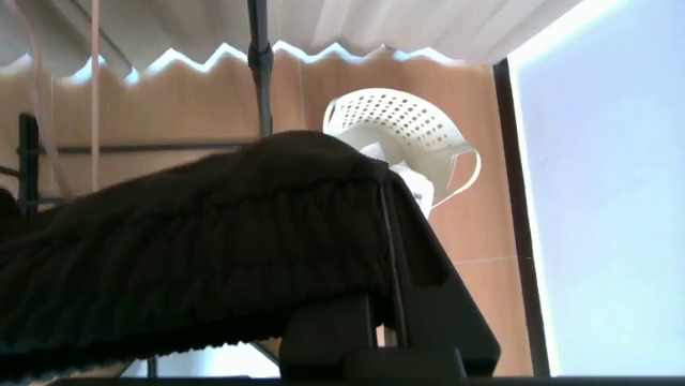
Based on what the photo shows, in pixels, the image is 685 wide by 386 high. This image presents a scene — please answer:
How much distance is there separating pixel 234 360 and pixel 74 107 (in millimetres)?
997

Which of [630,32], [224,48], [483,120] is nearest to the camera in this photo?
[630,32]

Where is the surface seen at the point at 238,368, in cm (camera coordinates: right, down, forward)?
(-27.6, 47.2, 93.4)

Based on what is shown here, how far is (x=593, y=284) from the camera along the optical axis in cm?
110.7

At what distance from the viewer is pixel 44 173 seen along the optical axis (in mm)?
1131

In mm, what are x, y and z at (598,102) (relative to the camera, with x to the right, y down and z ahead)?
(800, -281, 1065)

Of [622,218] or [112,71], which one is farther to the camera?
[112,71]

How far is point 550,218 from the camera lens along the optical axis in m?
1.265

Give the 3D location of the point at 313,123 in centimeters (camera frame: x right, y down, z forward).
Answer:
(-10.3, -26.2, 132.2)

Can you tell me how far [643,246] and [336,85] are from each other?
1109mm

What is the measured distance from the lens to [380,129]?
4.305 feet

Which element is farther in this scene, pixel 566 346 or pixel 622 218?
pixel 566 346

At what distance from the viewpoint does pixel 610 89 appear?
1.026 metres

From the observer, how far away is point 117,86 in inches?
47.55

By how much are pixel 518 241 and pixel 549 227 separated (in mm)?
164

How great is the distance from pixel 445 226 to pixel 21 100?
61.48 inches

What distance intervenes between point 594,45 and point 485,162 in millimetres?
541

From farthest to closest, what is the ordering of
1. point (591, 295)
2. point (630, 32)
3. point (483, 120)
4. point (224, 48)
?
point (483, 120)
point (224, 48)
point (591, 295)
point (630, 32)

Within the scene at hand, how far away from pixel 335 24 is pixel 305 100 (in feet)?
0.975

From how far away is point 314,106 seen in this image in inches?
52.77

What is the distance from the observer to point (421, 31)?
1242mm

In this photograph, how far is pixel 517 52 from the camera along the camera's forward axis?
1375 mm
